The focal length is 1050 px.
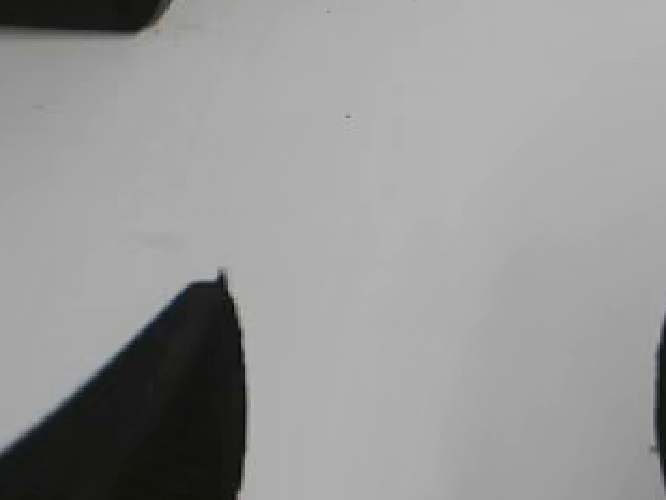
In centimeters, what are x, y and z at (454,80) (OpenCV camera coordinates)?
(4.9, -6.9, 42.2)

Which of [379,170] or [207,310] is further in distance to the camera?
[379,170]

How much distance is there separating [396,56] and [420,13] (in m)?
0.024

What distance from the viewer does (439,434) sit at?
363 millimetres

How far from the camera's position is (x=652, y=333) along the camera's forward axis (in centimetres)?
36.4

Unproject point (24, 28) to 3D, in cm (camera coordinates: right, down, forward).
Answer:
(-13.1, -9.5, 46.6)

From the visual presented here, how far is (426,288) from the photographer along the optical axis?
1.265ft

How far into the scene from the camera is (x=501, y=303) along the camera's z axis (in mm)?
379

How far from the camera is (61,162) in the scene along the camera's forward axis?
0.433 metres

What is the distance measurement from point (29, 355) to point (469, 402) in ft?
0.517

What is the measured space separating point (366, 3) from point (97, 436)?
37.7 cm

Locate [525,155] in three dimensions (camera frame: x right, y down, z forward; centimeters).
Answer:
(7.4, -3.6, 40.2)

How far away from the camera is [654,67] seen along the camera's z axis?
0.409 meters

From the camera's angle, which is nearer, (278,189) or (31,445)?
(31,445)

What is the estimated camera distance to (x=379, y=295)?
15.25 inches

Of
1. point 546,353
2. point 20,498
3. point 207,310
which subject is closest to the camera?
point 20,498

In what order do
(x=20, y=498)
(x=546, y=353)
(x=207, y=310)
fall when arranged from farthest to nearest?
(x=546, y=353) → (x=207, y=310) → (x=20, y=498)

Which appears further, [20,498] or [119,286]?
[119,286]

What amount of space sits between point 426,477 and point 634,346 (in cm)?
8.4

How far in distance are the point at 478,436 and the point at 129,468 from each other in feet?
0.935

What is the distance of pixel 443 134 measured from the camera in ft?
1.351

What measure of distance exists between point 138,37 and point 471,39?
14.1cm

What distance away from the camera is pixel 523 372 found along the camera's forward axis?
14.45 inches
